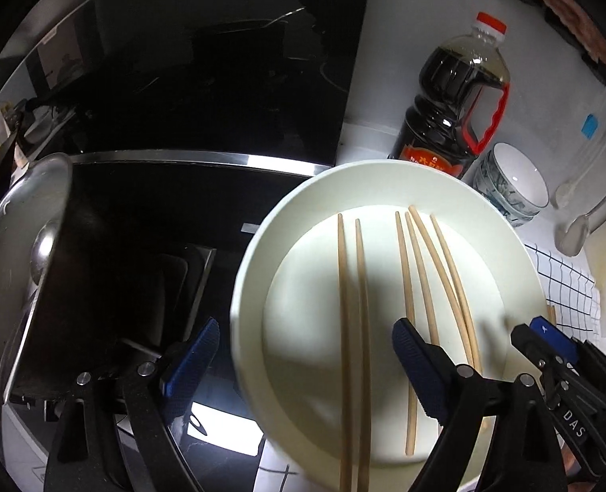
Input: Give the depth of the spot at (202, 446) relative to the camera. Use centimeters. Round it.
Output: I'd estimate 15 centimeters.
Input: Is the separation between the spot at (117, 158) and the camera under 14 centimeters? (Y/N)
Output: N.
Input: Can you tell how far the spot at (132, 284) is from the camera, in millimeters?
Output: Roughly 162 millimeters from the viewpoint.
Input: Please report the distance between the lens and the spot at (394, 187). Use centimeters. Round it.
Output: I'd estimate 23 centimeters.
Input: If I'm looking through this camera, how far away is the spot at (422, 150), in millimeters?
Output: That's 227 millimeters.
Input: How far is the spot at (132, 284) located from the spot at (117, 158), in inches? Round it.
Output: About 12 inches.
